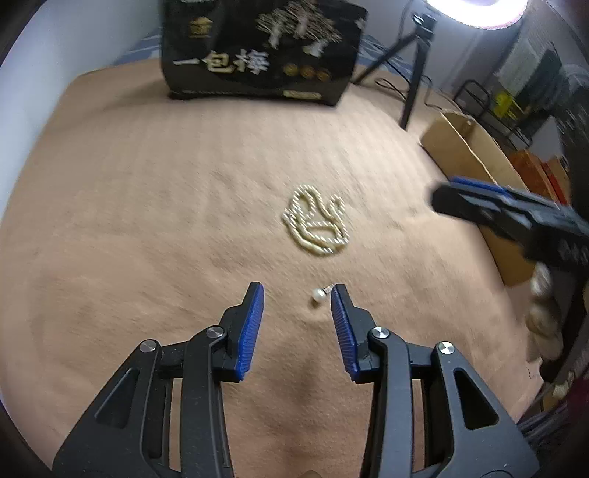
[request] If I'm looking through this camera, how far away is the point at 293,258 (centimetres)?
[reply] 16.0 centimetres from the camera.
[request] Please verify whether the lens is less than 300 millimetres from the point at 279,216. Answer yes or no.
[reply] Yes.
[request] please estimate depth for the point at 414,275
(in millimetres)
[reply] The depth is 175 millimetres.
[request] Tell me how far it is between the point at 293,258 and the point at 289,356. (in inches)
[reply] Around 2.7 inches, point to point.
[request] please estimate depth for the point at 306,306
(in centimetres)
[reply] The point at 306,306 sits about 14.7 centimetres away.
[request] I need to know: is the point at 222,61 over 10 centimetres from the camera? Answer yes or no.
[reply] Yes.
